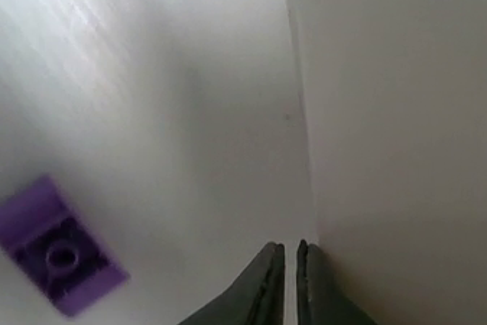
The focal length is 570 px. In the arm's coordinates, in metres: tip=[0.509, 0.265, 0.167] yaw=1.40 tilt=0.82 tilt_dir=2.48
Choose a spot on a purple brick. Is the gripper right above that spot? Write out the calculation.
Purple brick: at (33, 226)
Spot straight below the gripper: (167, 176)
Gap right in the image ~ -0.060 m
Gap up in the image ~ -0.014 m
Image right, in the arm's axes = (cos(yaw), sin(yaw)) = (cos(1.40), sin(1.40)) = (0.170, 0.985)
Image up, in the arm's axes = (-sin(yaw), cos(yaw)) = (-0.985, 0.170)
Move = gap right * image right + gap up * image up = -0.060 * (0.170, 0.985) + (-0.014) * (-0.985, 0.170) = (0.004, -0.061) m
New position = tip + move = (0.509, 0.265) + (0.004, -0.061) = (0.513, 0.204) m
Length of the move = sqrt(0.004**2 + (-0.061)**2) = 0.061 m
Lined up (within 0.02 m)? 0.061 >= 0.02, so no
